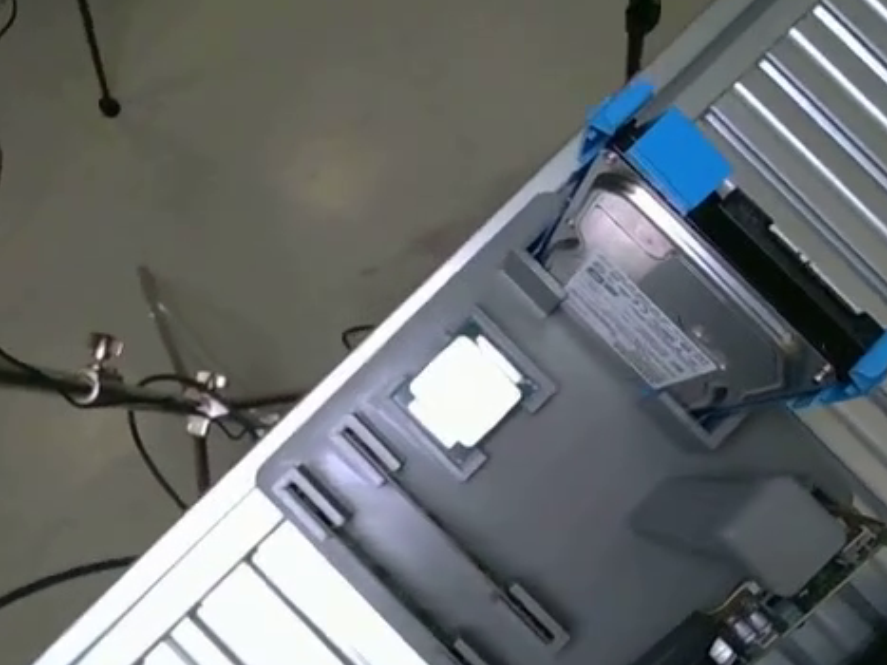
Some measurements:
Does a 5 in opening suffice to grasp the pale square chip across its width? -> yes
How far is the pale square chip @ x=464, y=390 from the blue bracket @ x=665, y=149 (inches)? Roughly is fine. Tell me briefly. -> Estimated: 6 in.
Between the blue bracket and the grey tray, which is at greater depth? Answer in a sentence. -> The grey tray is deeper.
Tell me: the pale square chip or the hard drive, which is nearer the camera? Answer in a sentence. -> It's the hard drive.
